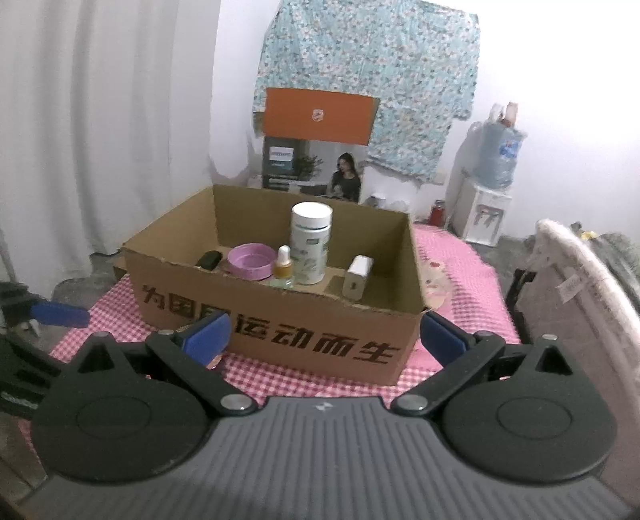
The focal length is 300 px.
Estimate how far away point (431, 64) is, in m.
1.448
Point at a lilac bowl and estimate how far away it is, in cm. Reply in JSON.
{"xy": [251, 261], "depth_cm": 44.6}
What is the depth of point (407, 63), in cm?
146.6
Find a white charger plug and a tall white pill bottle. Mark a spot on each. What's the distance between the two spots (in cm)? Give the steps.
White charger plug: pixel (358, 277), depth ≈ 40.2 cm
Tall white pill bottle: pixel (311, 248), depth ≈ 41.1 cm
Offset in the image plane ≈ 7.5 cm
Depth offset = 41.1 − 40.2 = 0.9 cm
Distance = √(offset in the image plane² + depth offset²) = √(7.5² + 0.9²) = 7.6 cm
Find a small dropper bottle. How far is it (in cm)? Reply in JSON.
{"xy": [283, 267], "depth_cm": 39.0}
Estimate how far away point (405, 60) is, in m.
1.459
